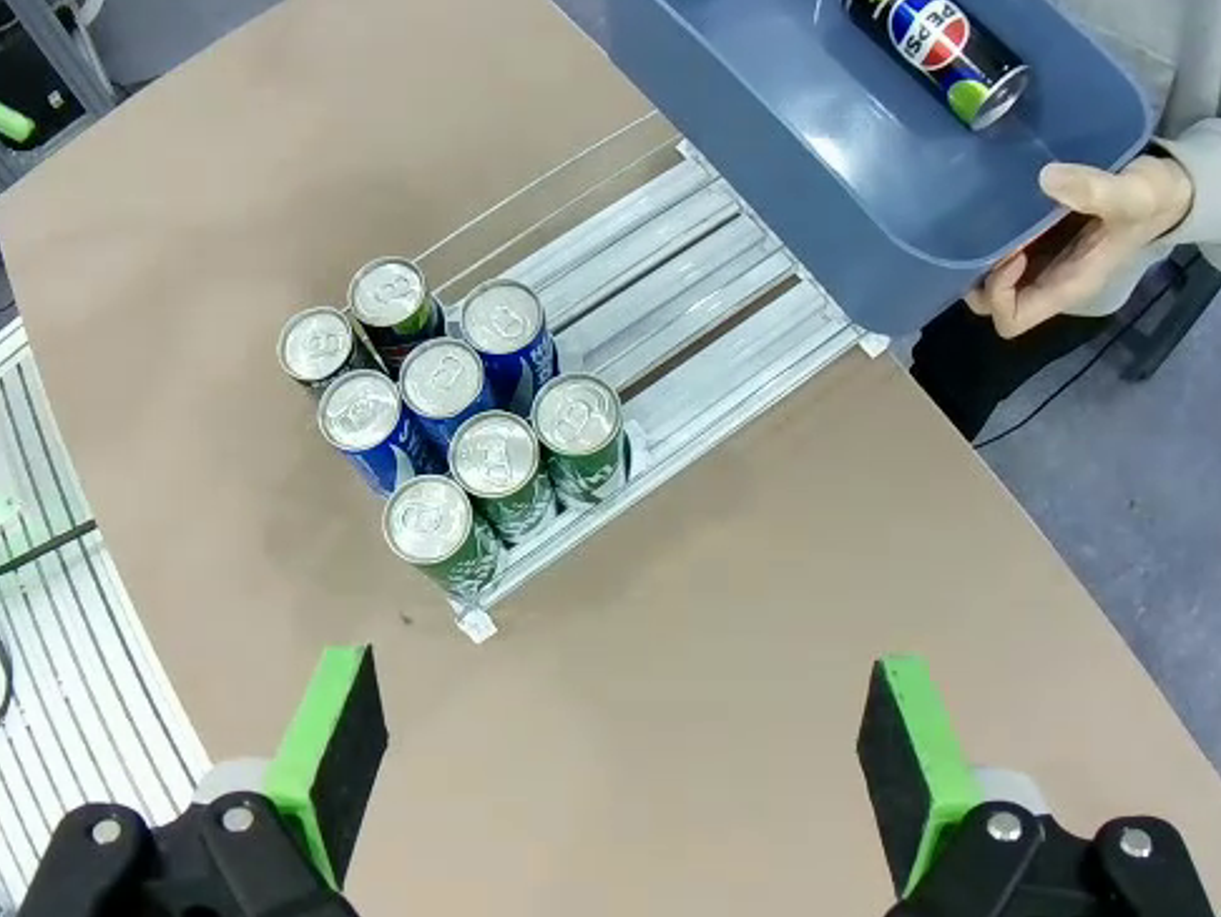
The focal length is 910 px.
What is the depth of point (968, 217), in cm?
48.3
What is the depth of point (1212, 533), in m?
1.481
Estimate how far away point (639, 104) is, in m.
0.767
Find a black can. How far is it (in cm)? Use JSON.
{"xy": [900, 8], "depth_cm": 48.0}
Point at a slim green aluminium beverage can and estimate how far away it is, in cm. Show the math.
Position in the image: (576, 418)
Edges: (547, 450), (621, 424)
Size in the image = √((621 − 547)² + (450 − 424)²) = 78 px
True size ≈ 4.4 cm
Depth = focal length × true size / size in the image = 910 × 4.4 / 78 = 51.3 cm
